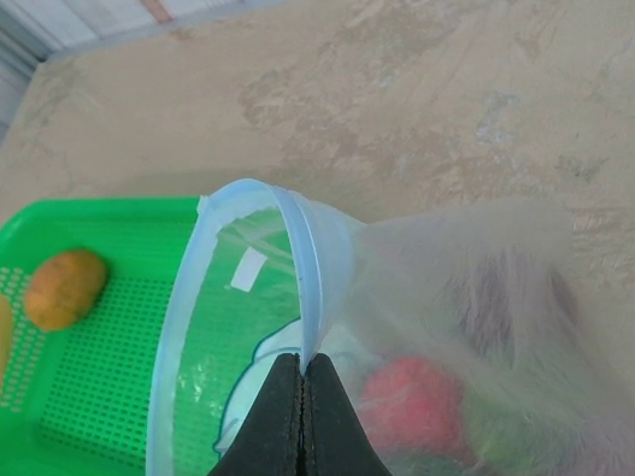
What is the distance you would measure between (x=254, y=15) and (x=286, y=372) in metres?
0.615

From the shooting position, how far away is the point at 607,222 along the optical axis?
0.349 metres

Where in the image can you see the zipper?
[307,252]

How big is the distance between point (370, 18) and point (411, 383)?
39.0 centimetres

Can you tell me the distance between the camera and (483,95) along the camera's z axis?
1.402 feet

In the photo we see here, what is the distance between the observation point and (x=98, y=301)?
505 millimetres

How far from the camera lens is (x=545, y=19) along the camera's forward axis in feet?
1.421

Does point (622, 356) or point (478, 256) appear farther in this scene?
point (478, 256)

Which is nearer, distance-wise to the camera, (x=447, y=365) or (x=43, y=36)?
(x=447, y=365)

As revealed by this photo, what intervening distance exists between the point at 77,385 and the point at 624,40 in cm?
59.5

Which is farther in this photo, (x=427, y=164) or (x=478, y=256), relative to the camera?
(x=427, y=164)

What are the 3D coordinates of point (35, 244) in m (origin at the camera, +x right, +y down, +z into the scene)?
(-0.292, 0.006, 0.478)

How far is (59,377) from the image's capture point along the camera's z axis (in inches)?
19.16

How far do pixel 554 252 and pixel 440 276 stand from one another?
0.275 feet

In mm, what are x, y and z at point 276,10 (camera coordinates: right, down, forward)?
(-52, -291, 591)

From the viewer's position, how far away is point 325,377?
0.086 meters

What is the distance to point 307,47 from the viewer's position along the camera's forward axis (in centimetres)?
54.0

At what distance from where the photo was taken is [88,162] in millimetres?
617
